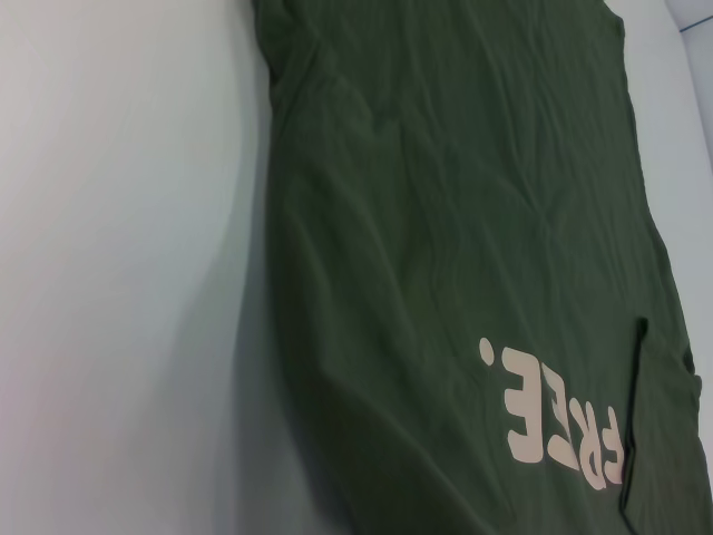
camera range to the surface at (274, 516): 8 inches.
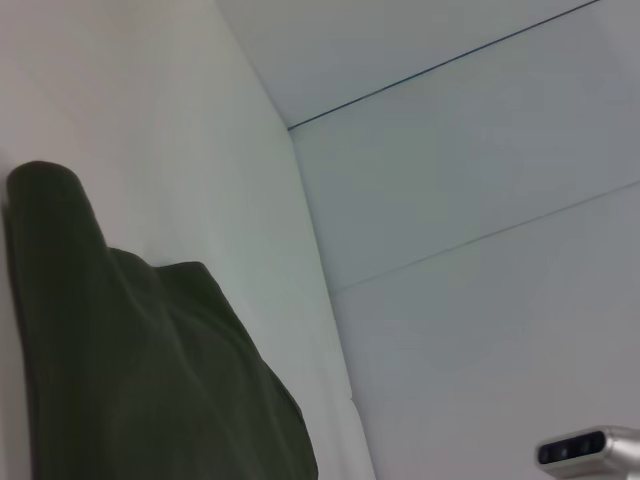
camera range to the surface at (579, 217): 38 inches.
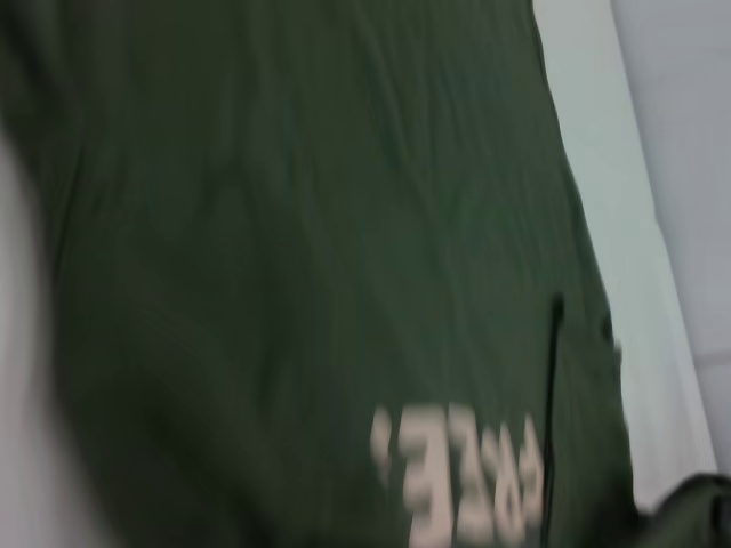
camera range to the surface at (86, 55): 8 inches.
